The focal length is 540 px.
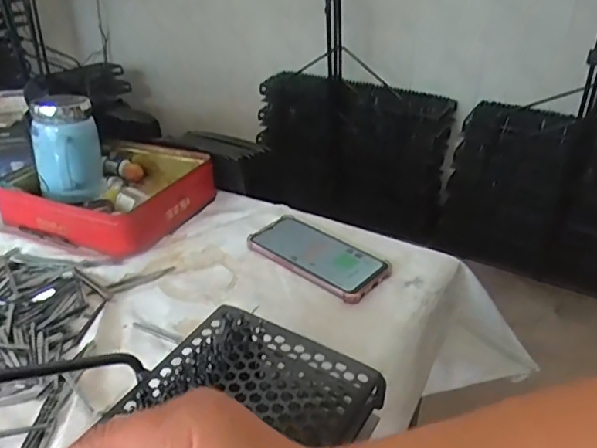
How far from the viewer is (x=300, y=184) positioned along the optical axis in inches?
71.68

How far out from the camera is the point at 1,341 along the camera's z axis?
0.483 meters

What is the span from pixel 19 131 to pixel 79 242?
0.796 ft

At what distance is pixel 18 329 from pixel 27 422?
102 mm

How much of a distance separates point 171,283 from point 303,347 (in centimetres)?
23.1

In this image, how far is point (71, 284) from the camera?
1.864 ft

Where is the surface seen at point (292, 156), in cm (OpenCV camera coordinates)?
(-2.1, -22.0, 176.0)

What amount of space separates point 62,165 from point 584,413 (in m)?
0.643

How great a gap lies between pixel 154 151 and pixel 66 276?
0.888 ft

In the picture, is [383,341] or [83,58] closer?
[383,341]

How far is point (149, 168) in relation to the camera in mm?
826

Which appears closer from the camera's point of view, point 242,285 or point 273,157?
point 242,285

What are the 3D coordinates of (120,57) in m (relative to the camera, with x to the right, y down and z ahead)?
(-0.661, -0.619, 1.992)

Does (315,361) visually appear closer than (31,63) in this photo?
Yes

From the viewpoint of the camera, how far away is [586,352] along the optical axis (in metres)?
1.343

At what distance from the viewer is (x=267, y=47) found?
1.612 meters

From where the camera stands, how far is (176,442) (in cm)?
22.0

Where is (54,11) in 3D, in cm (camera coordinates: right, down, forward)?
(-92.4, -80.5, 201.8)

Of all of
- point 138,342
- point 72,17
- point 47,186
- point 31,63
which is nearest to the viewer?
point 138,342

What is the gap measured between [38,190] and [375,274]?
48.7 cm

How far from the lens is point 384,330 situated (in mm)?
529

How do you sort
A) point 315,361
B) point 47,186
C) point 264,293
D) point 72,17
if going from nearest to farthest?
1. point 315,361
2. point 264,293
3. point 47,186
4. point 72,17

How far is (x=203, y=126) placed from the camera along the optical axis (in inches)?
79.63
